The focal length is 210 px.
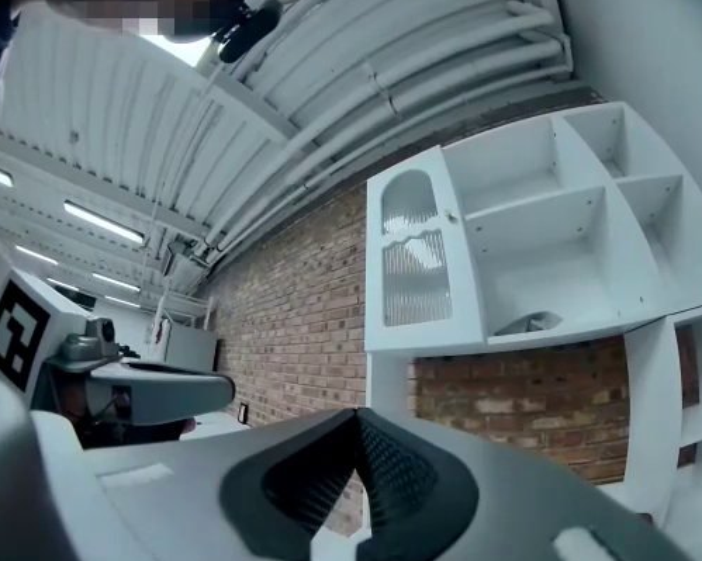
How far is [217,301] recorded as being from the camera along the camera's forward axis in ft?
8.36

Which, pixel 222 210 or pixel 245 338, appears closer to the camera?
pixel 245 338

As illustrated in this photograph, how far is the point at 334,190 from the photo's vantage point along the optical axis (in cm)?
155.2

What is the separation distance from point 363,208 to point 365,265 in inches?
15.26

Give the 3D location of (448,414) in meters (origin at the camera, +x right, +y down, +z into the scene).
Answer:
(0.331, 0.451, 0.599)

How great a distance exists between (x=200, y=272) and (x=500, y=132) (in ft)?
12.88

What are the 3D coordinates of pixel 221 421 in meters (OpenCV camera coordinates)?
(-0.991, 1.036, 1.261)

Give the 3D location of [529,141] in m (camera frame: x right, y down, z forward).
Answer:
(0.574, -0.473, 0.506)

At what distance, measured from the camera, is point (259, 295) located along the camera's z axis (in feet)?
5.71

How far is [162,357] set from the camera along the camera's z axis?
1.53 meters

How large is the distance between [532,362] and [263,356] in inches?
60.19

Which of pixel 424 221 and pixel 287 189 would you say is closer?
pixel 424 221

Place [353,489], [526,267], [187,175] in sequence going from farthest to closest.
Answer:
[187,175] > [353,489] > [526,267]

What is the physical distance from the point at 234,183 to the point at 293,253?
3.774 feet

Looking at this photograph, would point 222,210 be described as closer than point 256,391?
No

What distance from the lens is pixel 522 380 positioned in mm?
497

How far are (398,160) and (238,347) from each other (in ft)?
6.35

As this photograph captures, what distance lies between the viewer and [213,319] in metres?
2.47

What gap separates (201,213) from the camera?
231.3 centimetres

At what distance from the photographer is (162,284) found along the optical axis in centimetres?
335.4

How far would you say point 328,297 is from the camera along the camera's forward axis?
1175mm

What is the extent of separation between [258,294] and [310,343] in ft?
2.88

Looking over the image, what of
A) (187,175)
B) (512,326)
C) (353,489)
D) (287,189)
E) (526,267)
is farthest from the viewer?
(187,175)
